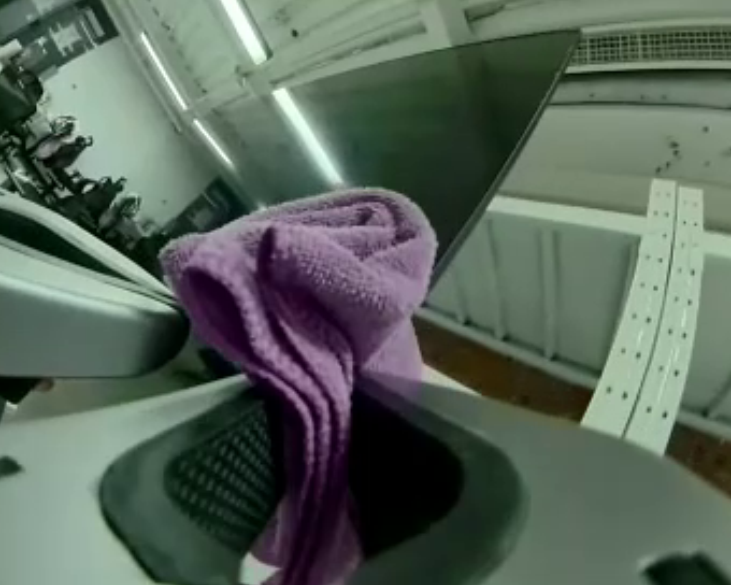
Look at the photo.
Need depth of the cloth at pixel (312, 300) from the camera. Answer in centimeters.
8.9 centimeters
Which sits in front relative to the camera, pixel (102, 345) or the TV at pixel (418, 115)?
Pixel (102, 345)
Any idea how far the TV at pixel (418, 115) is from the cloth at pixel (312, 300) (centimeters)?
20.8 centimeters
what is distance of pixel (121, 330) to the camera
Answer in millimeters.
75 millimeters
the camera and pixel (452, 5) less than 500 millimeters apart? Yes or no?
No
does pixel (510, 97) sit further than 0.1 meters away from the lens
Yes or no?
Yes
